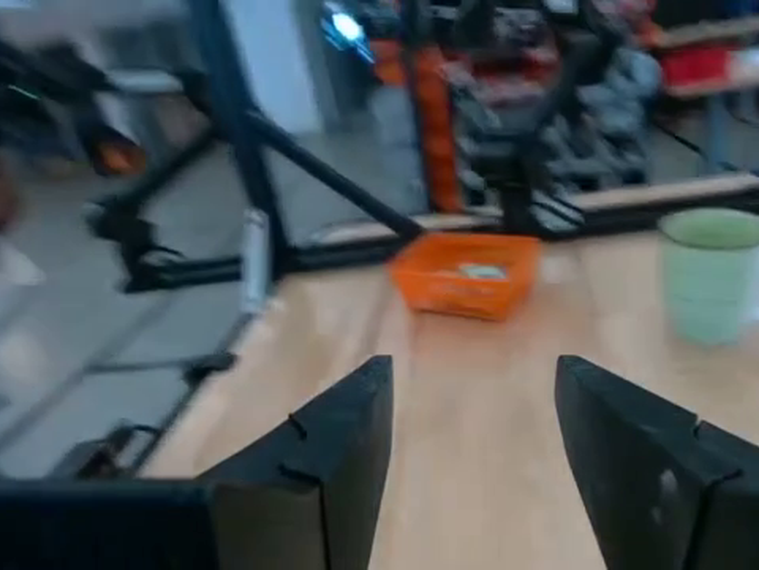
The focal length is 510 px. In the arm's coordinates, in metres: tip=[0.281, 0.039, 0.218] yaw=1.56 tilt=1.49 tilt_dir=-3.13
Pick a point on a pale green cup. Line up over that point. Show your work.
Pale green cup: pixel (721, 258)
Where the gripper would land: below the image
Offset right in the image ≈ 0.204 m
Offset up in the image ≈ 0.285 m
Image right, in the arm's axes = (cos(yaw), sin(yaw)) = (cos(1.56), sin(1.56)) = (0.011, 1.000)
Image up, in the arm's axes = (-sin(yaw), cos(yaw)) = (-1.000, 0.011)
Move = offset right × image right + offset up × image up = 0.204 × (0.011, 1.000) + 0.285 × (-1.000, 0.011) = (-0.283, 0.207) m
New position = tip + move = (0.281, 0.039) + (-0.283, 0.207) = (-0.002, 0.246) m
Distance to move = √((-0.283)² + 0.207²) = 0.351 m
Already lined up (within 0.02 m)? 0.351 ≥ 0.02, so no
